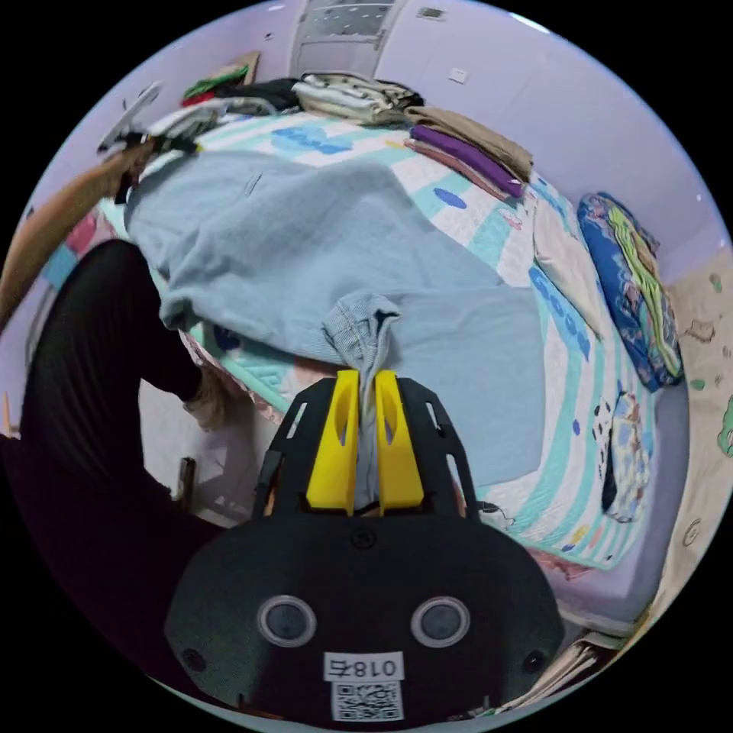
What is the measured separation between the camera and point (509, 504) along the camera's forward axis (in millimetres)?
219

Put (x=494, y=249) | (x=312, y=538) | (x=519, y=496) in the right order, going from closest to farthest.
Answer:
(x=312, y=538) < (x=519, y=496) < (x=494, y=249)

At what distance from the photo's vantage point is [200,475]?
64.6 cm

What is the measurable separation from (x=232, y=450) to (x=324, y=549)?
83.9 cm

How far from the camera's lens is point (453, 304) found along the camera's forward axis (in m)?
0.242

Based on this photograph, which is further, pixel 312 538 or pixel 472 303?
pixel 472 303

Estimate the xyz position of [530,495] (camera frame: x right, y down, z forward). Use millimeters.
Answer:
(230, 168, 222)

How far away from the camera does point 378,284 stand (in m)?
0.227

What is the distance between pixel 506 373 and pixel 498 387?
0.024 metres

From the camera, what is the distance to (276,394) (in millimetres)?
219

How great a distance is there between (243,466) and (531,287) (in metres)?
0.980

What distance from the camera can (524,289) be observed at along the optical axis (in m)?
0.291

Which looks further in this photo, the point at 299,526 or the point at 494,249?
the point at 494,249

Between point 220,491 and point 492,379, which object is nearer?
point 492,379

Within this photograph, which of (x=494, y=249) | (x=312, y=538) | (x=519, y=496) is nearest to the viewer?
(x=312, y=538)

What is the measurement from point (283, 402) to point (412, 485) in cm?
18.7

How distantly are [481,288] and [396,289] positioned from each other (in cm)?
13.2

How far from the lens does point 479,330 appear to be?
0.243 m

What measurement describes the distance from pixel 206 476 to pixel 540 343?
1064 millimetres

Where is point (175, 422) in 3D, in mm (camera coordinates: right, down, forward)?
(-779, 193, 667)

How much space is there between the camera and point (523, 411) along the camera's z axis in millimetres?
232

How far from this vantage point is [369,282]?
22.6 cm

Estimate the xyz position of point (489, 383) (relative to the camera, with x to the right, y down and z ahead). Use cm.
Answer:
(14.5, 1.0, 23.0)
